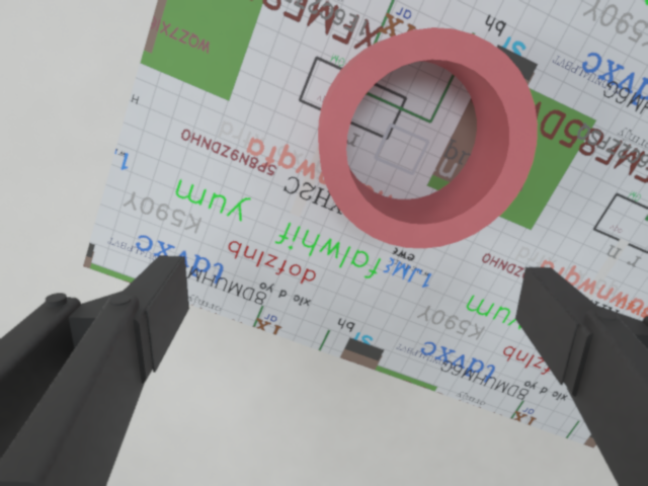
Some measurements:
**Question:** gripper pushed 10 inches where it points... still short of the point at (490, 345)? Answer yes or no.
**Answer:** No.

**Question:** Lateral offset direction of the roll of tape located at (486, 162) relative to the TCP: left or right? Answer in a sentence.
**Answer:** I'm going with right.

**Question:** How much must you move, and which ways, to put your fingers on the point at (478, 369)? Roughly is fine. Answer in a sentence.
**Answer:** It's 4 inches right, 5 inches down and 5 inches forward.

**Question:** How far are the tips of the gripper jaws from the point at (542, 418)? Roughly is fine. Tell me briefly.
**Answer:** About 10 inches.

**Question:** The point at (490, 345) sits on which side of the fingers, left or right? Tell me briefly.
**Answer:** Right, judging by the image.

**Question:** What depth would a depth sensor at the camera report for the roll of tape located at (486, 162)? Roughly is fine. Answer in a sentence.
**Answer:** I'd estimate 10 inches.

